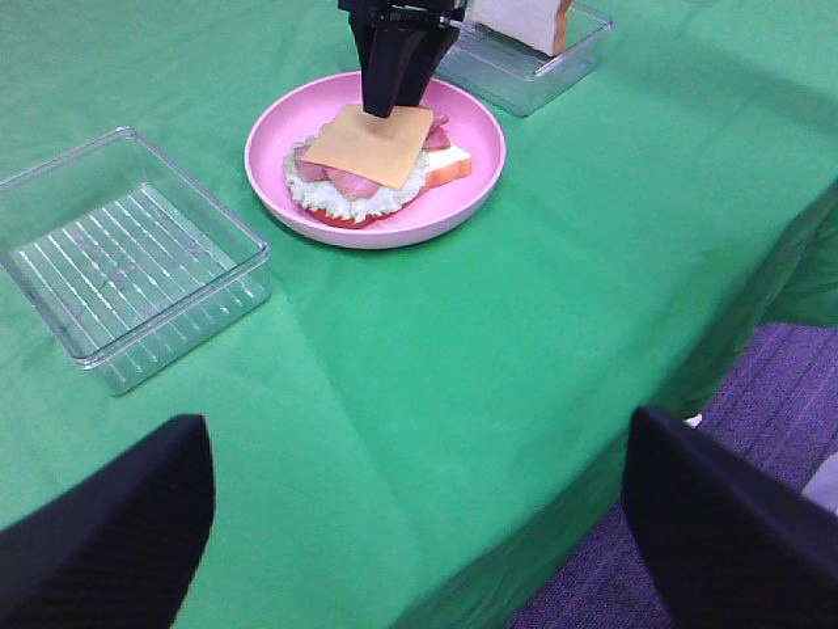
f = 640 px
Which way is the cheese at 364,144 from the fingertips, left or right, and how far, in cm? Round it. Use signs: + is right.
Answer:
-4
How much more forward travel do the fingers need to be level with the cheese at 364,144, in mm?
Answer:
423
